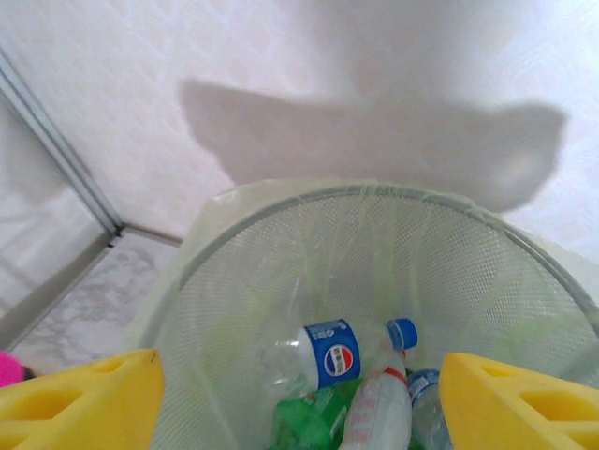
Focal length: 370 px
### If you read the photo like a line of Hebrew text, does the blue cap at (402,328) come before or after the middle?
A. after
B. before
B

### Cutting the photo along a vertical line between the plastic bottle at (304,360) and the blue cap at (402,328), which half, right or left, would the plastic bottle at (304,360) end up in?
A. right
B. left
B

